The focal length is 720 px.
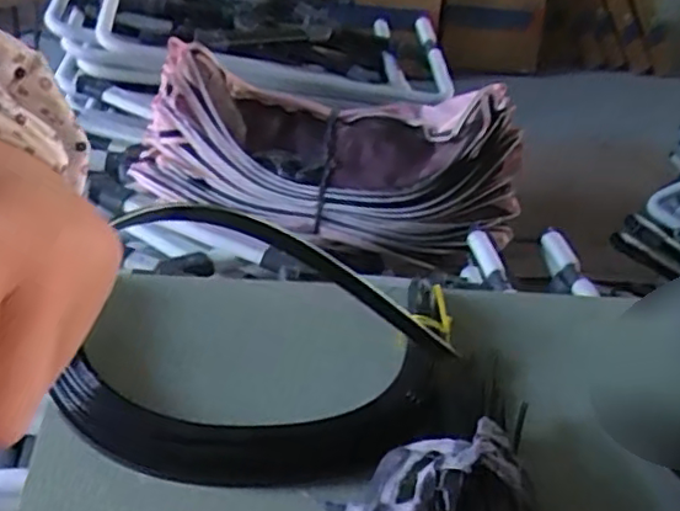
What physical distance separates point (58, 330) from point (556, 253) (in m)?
1.15

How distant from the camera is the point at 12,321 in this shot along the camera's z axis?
17.9 cm

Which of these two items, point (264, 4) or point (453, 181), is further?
point (264, 4)

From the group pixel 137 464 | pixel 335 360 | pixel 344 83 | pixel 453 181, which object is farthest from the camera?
pixel 344 83

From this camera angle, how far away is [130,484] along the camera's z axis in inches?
25.77

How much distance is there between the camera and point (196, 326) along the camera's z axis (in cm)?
86.4

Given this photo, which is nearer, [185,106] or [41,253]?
[41,253]

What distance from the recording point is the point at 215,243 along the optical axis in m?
1.14

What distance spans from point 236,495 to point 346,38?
1.34m

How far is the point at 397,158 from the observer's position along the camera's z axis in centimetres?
127.4

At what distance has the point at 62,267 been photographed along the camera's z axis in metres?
0.19

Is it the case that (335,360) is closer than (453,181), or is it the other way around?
(335,360)

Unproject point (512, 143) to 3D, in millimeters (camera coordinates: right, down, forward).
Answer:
(290, -188, 1211)

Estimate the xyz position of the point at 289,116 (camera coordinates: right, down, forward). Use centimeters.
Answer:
(-9.4, -25.9, 134.3)

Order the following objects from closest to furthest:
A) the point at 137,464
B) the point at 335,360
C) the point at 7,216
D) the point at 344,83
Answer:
the point at 7,216 < the point at 137,464 < the point at 335,360 < the point at 344,83

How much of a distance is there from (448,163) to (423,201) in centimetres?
7.7

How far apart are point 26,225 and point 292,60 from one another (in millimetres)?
1641

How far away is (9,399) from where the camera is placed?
0.18 meters

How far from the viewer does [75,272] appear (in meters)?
0.20

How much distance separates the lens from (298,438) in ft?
2.24

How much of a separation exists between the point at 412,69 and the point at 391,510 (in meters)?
1.55

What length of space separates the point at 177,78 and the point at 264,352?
0.63 m

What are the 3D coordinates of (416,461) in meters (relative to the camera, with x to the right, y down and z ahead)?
(0.069, 0.186, 0.651)
